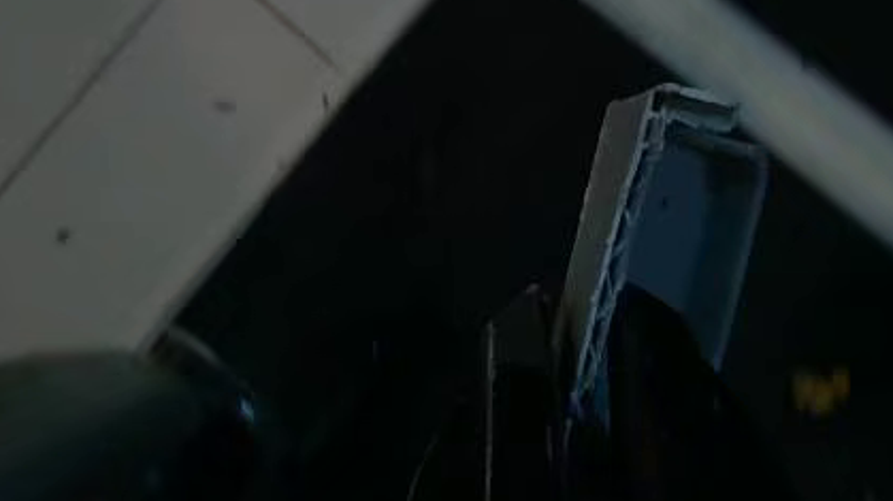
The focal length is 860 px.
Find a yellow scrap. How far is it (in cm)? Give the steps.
Location: (813, 391)
Endpoints: (791, 392), (849, 392)
Size in pixels = 849 - 791 = 58 px
Real size ≈ 4.3 cm
Distance = focal length · real size / size in pixels = 860 · 4.3 / 58 = 63.8 cm
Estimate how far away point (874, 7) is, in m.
0.652
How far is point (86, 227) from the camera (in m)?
0.758
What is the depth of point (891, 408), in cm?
63.6
